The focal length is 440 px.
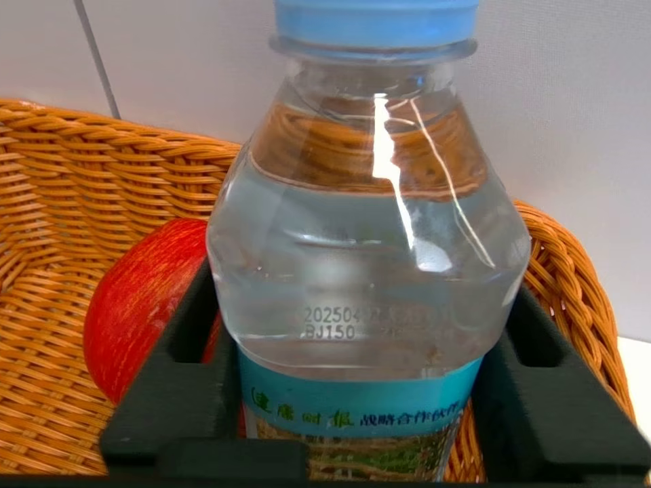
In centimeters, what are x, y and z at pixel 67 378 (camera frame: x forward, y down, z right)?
(19.8, 6.2, -12.0)

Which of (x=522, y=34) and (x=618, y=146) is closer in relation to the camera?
(x=522, y=34)

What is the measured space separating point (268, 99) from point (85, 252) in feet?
0.44

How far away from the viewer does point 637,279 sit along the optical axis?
0.22 metres

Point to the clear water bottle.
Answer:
(367, 272)

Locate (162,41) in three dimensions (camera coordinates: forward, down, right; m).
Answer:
(0.164, -0.077, -0.062)

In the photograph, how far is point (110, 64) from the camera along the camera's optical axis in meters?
0.18

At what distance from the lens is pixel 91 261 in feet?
0.77

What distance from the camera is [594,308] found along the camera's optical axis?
160mm

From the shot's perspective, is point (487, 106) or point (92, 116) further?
point (92, 116)

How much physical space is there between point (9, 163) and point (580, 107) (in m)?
0.25

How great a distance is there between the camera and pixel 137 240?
22.5cm

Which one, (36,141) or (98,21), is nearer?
(98,21)

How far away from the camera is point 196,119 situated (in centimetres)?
19.1

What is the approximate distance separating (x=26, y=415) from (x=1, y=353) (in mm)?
35

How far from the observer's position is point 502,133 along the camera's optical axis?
172 millimetres

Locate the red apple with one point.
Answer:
(143, 312)

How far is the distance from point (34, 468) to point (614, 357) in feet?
0.73

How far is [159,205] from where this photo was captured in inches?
8.29
